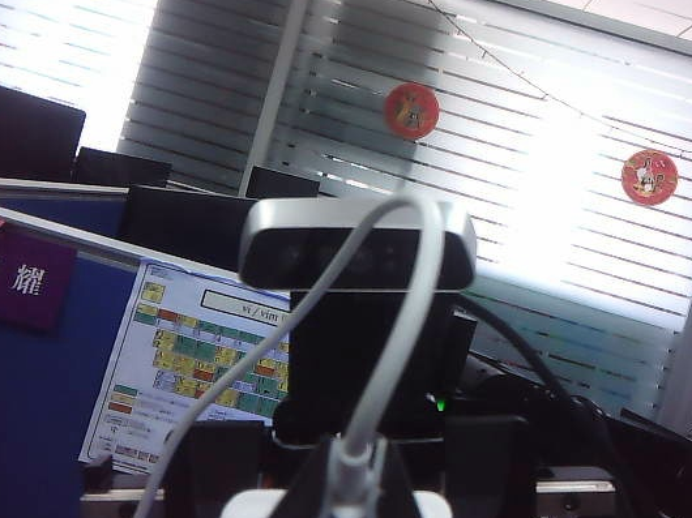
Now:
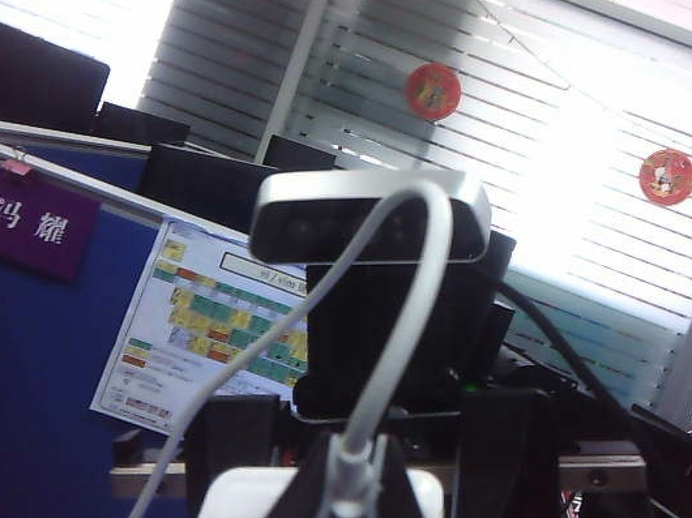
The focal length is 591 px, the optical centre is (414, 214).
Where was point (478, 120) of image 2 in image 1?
[459, 136]
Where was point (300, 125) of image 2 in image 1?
[282, 155]
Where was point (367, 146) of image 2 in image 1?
[351, 170]
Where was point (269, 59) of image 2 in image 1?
[247, 91]
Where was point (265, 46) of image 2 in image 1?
[242, 79]
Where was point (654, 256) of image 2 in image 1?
[644, 256]
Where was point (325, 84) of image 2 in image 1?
[304, 112]
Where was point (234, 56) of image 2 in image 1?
[212, 91]
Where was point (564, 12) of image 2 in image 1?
[535, 23]
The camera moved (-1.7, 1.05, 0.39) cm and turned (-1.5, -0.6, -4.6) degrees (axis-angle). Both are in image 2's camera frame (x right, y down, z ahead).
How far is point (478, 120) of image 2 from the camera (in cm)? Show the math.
Same point in image 1: (459, 136)
Lens distortion: small
With the camera's turn undone = (459, 136) rotated by (1.5, 0.6, 4.6) degrees = (472, 124)
Shift in x = 472 - 478 = -6 px, too small to triangulate
Depth ≈ 182.8 cm
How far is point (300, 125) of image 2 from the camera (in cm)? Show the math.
Same point in image 1: (282, 155)
Lens distortion: small
With the camera's turn undone = (282, 155) rotated by (1.5, 0.6, 4.6) degrees = (294, 129)
Shift in x = 294 - 300 = -6 px, too small to triangulate
Depth ≈ 183.7 cm
